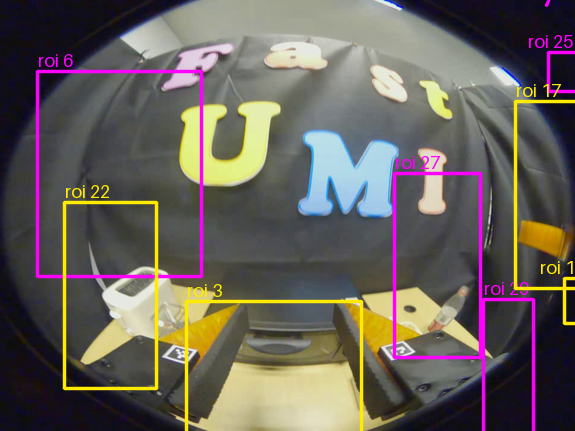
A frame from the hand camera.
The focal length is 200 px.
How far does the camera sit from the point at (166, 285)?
The point at (166, 285) sits about 42.5 cm away.

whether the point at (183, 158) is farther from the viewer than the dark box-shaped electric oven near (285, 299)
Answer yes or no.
yes

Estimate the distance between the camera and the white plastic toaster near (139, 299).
Its depth is about 31.1 cm.

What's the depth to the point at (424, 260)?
Looks like 70.7 cm.

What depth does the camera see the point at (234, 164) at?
58.1 cm, roughly.

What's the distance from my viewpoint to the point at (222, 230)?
I'd estimate 61.4 cm.

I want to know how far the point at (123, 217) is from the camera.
56.7 cm, roughly.

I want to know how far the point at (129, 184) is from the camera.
Maybe 54.3 cm.

